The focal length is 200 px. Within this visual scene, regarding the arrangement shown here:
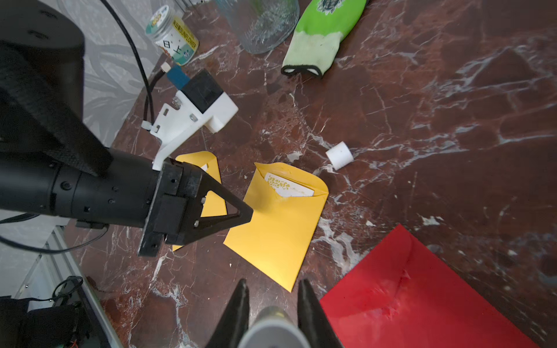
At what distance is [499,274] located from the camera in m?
0.151

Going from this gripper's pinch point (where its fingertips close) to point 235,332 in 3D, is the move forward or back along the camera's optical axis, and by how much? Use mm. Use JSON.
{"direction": "back", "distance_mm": 32}

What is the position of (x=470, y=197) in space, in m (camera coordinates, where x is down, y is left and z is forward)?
(0.018, -0.176, 0.173)

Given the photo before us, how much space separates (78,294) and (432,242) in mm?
564

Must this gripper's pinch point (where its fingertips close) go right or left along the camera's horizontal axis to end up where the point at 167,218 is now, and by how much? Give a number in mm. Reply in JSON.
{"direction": "left", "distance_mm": 77}

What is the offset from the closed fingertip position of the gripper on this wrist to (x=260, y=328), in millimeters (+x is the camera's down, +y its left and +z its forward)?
(-2, 5, -29)

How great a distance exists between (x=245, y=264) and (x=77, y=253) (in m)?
0.448

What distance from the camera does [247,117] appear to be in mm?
333

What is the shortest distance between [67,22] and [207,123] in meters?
0.099

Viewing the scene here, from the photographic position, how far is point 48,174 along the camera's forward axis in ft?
0.415

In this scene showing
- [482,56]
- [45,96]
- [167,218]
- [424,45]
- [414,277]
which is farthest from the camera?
[424,45]

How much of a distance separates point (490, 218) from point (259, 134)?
0.265 metres

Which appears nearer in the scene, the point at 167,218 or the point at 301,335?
the point at 301,335

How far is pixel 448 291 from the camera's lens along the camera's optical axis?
16.0 cm

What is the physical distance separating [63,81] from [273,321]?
0.489 ft

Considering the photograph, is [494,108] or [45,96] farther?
[494,108]

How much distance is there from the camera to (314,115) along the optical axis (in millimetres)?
274

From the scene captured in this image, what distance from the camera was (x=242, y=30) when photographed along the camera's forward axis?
33.8 cm

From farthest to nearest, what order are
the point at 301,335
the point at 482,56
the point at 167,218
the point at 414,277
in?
1. the point at 482,56
2. the point at 414,277
3. the point at 167,218
4. the point at 301,335

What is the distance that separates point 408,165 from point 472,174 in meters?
0.049

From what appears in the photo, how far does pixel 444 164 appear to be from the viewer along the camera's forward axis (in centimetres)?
18.9

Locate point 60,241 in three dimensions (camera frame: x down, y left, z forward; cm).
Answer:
(15.6, 53.3, 49.4)

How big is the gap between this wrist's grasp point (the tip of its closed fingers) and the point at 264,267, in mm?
148

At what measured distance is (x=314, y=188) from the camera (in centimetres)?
23.6

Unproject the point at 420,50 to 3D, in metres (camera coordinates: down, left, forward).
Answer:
(-0.139, -0.179, 0.235)

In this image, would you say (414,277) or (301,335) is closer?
(301,335)

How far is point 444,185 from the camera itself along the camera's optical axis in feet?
0.603
